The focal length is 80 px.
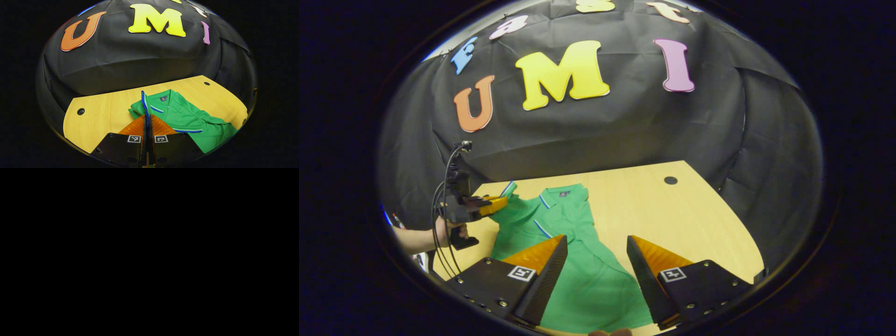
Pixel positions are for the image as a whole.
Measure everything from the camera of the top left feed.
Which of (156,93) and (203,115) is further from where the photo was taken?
(156,93)

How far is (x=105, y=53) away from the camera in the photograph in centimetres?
26.9

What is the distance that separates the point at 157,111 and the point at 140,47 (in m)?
0.322

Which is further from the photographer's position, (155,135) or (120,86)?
(120,86)

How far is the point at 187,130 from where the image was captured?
6.79 inches

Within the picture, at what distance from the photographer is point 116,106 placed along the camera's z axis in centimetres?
29.2

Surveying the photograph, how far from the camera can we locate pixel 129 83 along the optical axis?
39.2 cm

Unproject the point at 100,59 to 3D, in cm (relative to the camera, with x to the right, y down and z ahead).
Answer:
(-22.6, -13.3, 27.2)

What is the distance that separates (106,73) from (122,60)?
4.26 inches

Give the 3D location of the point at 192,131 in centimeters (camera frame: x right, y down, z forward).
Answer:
(13.9, 16.5, 16.3)

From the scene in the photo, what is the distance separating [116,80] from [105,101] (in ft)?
0.451

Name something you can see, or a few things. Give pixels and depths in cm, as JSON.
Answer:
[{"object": "table", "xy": [105, 112], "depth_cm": 25.6}, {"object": "green polo shirt", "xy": [186, 116], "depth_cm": 22.7}]

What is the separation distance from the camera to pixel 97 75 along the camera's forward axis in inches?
11.97

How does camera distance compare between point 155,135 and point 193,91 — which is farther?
point 193,91

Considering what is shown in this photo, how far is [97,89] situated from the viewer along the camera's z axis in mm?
344

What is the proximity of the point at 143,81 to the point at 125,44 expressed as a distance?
239mm

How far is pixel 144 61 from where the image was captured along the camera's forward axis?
35.1 cm

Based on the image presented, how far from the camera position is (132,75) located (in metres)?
0.371
